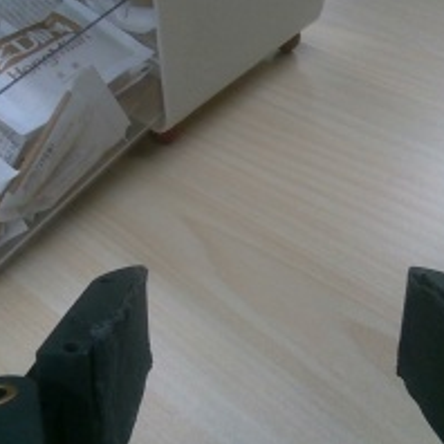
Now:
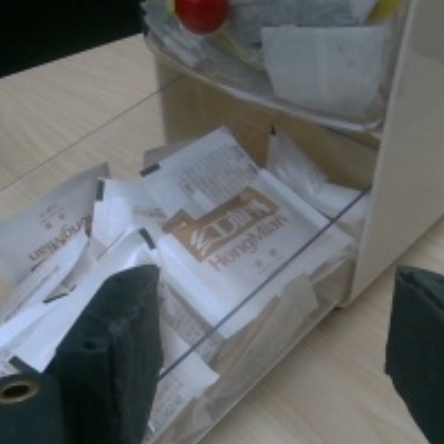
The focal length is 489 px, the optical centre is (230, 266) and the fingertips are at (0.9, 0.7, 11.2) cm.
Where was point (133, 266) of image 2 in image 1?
out of view
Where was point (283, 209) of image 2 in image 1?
[87, 29]
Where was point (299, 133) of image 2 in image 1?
out of view
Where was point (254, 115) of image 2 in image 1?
out of view
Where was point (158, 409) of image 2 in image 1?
out of view
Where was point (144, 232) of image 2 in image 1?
out of view
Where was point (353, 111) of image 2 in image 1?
out of view
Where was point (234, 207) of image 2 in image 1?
[36, 28]
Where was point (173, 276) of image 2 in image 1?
out of view
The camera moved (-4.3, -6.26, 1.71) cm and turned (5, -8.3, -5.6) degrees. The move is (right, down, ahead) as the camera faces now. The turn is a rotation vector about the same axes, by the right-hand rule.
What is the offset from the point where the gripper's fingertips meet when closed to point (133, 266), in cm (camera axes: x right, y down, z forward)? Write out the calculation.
In image 1: out of view, so can't triangulate
Estimated depth ≈ 18.8 cm
Right of the camera = (x − centre x) × depth ÷ focal length = (133 − 230) × 18.8 ÷ 489 = -3.7 cm
Down from the camera = (y − centre y) × depth ÷ focal length = (266 − 266) × 18.8 ÷ 489 = 0.0 cm
Offset = (right, down, depth) − fingertips = (-3.7, 0.0, 18.8) − (0.9, 0.7, 11.2) = (-4.6, -0.7, 7.6) cm
Would the fingertips close on that exact spot? no
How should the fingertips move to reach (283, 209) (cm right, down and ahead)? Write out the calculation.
In image 1: (87, 29)
Lens distortion: small
With the camera's turn undone = (87, 29) rotated by (-5, 8.3, 5.6) degrees = (185, 77)
Parallax in y = 77 − 209 = -132 px
Pixels from centre = 77 − 266 = -189 px
Depth = (focal length × move down − pixels from centre × move ahead) ÷ parallax = (489 × (-6.26) − (-189) × 1.71) ÷ (-132) = (-3061.14 − (-323.19)) ÷ (-132) = -2737.95 ÷ (-132) = 20.7 cm
Right of the camera = (x − centre x) × depth ÷ focal length = (283 − 230) × 20.7 ÷ 489 = 2.2 cm
Down from the camera = (y − centre y) × depth ÷ focal length = (209 − 266) × 20.7 ÷ 489 = -2.4 cm
Offset = (right, down, depth) − fingertips = (2.2, -2.4, 20.7) − (0.9, 0.7, 11.2) = (1.3, -3.1, 9.5) cm
Would the fingertips close on that exact spot? no
